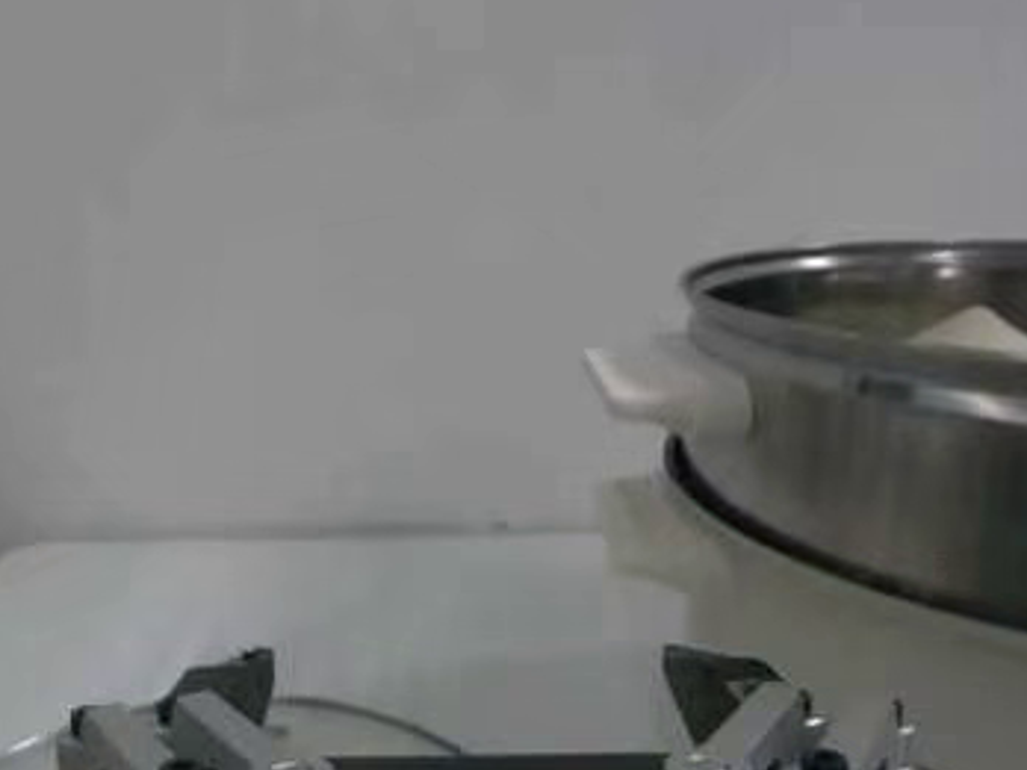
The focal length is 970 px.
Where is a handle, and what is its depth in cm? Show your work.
Location: (665, 385)
Edges: (597, 385), (745, 385)
Apparent size = 745 − 597 = 148 px
True size ≈ 4.9 cm
Distance = focal length × true size ÷ apparent size = 970 × 4.9 ÷ 148 = 32.1 cm
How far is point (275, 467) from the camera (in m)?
0.70
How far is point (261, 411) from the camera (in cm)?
68.7
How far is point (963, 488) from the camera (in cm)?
25.5
